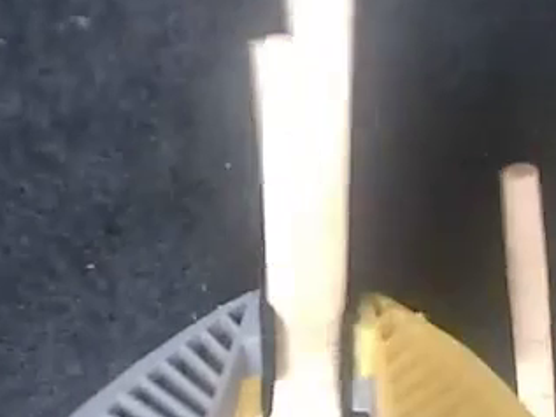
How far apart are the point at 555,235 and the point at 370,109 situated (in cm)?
3.2

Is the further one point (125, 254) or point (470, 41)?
point (125, 254)

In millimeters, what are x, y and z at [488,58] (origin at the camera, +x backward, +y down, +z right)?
(-93, -18, 25)

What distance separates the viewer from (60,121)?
4.02 inches

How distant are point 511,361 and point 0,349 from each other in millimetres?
76

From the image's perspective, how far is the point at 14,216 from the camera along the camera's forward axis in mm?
110

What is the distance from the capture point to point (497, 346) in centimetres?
11.8

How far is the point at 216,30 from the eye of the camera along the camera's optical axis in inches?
3.70

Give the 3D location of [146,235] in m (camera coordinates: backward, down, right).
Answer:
(-0.110, 0.004, -0.018)

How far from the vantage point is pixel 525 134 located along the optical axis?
0.323 ft

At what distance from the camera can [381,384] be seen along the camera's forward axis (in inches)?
4.19

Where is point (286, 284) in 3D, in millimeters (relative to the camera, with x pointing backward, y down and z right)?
(-110, 10, 1)

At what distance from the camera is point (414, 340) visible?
4.36 inches

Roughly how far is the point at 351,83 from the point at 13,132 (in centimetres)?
4.3

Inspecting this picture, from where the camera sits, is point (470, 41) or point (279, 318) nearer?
point (470, 41)

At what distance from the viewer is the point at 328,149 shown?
3.98 inches

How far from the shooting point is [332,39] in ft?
0.31

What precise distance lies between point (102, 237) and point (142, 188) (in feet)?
0.03

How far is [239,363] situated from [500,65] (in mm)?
53

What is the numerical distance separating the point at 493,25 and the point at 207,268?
0.05 m
